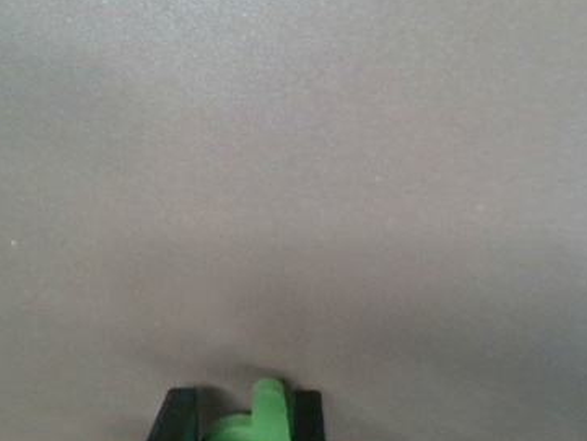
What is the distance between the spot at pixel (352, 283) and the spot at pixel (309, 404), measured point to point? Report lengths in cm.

3

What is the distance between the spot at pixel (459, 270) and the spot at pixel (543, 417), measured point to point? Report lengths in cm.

4

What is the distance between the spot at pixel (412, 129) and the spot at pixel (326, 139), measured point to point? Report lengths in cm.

2

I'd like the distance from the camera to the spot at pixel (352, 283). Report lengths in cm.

16

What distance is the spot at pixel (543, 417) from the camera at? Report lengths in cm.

16

